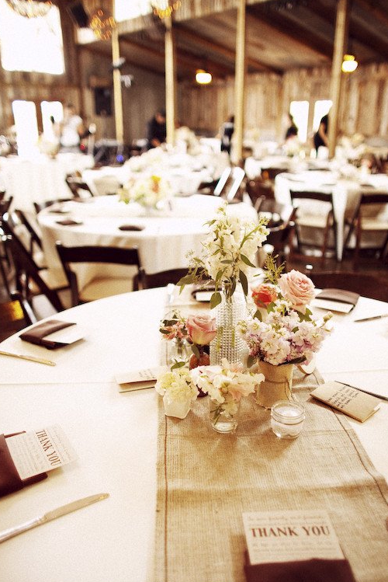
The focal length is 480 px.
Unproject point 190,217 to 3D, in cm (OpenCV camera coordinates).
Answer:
(-3, -61, 400)

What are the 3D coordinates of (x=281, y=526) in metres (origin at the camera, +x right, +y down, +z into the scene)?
(0.16, 0.44, 0.87)

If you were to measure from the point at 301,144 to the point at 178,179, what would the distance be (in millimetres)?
5204

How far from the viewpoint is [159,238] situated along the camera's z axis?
3298 millimetres

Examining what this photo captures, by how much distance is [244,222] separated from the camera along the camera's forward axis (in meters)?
1.26

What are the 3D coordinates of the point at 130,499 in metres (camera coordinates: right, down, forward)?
(-0.13, 0.42, 0.96)

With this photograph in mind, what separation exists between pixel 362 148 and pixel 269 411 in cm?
728

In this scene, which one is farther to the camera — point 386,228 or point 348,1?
point 348,1

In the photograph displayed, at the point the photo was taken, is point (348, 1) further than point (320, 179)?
Yes

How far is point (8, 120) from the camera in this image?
13.5 meters

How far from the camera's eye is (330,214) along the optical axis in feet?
16.9

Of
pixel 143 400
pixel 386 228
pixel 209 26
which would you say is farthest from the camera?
pixel 209 26

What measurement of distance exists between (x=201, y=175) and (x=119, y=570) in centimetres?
657

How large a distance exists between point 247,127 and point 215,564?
50.9ft

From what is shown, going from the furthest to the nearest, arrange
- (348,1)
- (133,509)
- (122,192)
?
(348,1) → (122,192) → (133,509)

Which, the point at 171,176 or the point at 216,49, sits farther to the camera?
the point at 216,49

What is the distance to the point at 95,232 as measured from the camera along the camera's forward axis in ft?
11.2

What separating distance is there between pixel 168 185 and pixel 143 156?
1259mm

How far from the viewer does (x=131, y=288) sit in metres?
3.32

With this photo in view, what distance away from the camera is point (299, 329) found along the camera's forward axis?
116cm

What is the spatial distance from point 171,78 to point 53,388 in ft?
35.3

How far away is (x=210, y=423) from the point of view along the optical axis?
3.96 ft

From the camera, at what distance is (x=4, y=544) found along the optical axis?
0.85 m
